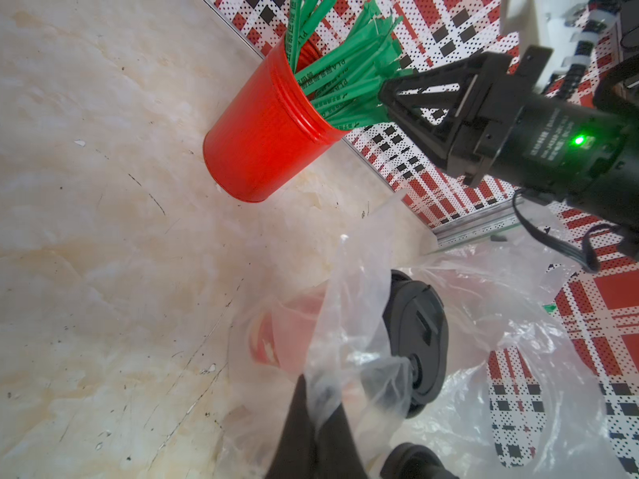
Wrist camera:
[INFO] nearer to lens (the surface at [53, 283] / the surface at [78, 141]): the surface at [53, 283]
[INFO] depth to the surface at [389, 94]: 224 millimeters
[INFO] farther of the surface at [408, 41] and the surface at [288, 457]: the surface at [408, 41]
[INFO] camera depth of the surface at [186, 171]: 296 millimeters
